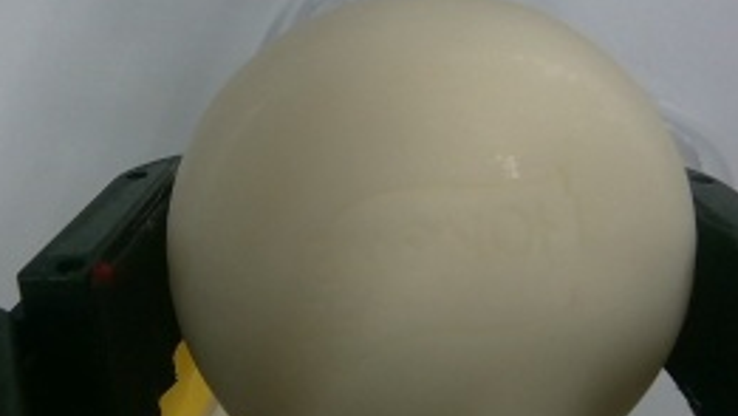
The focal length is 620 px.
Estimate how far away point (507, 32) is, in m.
0.075
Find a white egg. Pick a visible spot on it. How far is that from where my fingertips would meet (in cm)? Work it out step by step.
Where the fingertips would meet: at (406, 219), depth ≈ 11.4 cm
White egg: at (434, 216), depth ≈ 7.0 cm
Ahead = object depth - fingertip depth = 7.0 - 11.4 = -4.4 cm
Right of the fingertips ≈ 0.0 cm
Down from the fingertips ≈ -0.3 cm
Total distance = √(ahead² + right² + down²) = √((-4.4)² + 0.0² + (-0.3)²) = 4.4 cm
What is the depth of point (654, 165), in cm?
7.6
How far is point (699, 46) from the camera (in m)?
0.178
